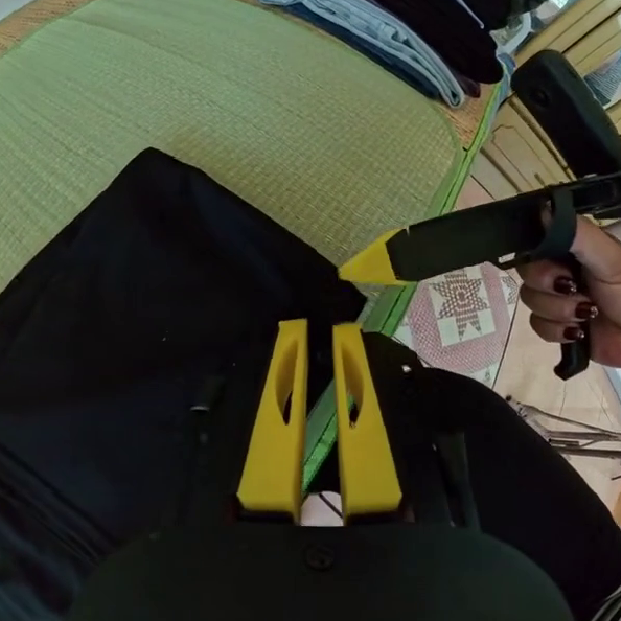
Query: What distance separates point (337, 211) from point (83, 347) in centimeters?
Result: approx. 29.7 cm
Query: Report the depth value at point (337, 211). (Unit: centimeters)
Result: approx. 33.8 cm
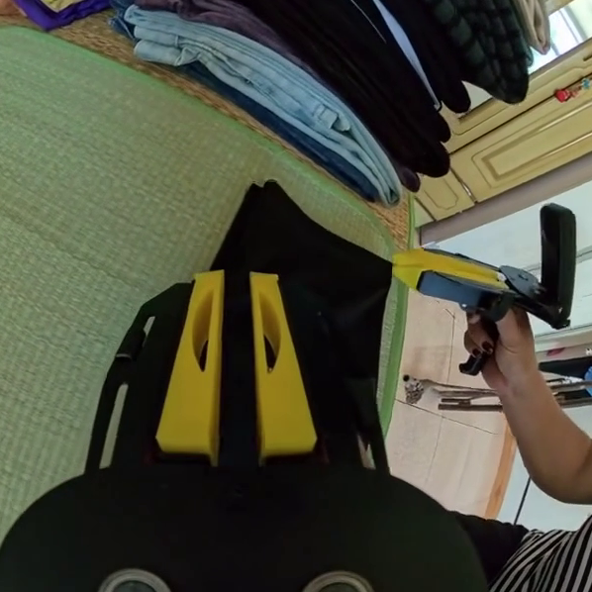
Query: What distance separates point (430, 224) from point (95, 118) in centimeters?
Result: approx. 215.3 cm
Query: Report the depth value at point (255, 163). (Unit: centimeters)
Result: approx. 34.4 cm
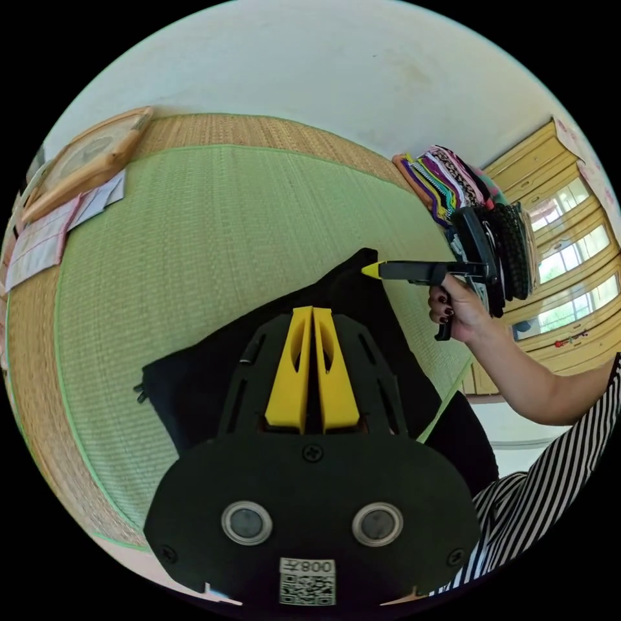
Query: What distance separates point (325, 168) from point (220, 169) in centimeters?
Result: approx. 34.8 cm
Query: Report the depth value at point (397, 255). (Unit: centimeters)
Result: approx. 51.7 cm
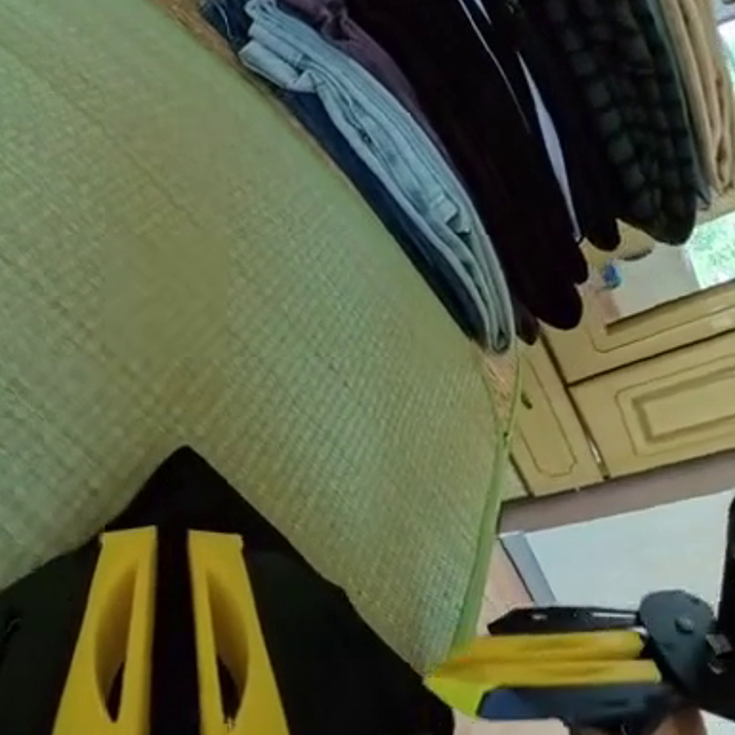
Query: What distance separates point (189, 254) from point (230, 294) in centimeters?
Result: approx. 4.2 cm
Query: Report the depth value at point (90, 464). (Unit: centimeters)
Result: approx. 26.0 cm
